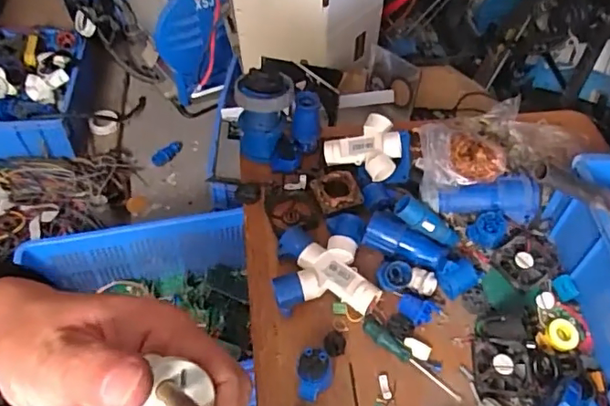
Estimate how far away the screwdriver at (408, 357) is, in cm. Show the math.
Edge pixels: (363, 320), (458, 402)
Actual span parallel to the image plane ≈ 19.3 cm
Span in the image = √((458 - 363)² + (402 - 320)²) = 125 px
Focal length ≈ 530 px
Distance from the camera = focal length × actual span / span in the image = 530 × 19.3 / 125 = 81.8 cm
